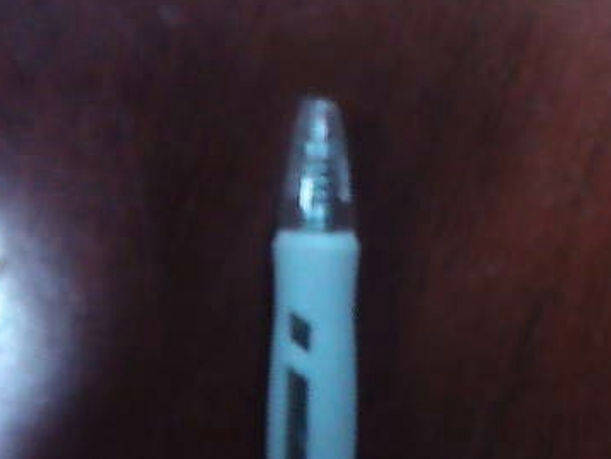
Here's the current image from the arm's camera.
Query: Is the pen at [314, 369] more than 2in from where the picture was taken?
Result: yes
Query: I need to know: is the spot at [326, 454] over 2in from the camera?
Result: yes
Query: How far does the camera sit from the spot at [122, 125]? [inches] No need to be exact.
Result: The camera is 4in from the spot at [122, 125].
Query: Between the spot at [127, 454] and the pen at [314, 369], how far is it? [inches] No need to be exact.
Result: Close to 1in.
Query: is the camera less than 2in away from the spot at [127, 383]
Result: no
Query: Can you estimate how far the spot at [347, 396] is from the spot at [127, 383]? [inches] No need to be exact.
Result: Roughly 1in.
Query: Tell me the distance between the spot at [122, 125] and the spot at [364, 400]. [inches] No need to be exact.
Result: Close to 2in.
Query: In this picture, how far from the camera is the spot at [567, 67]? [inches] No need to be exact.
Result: It's roughly 4in from the lens.
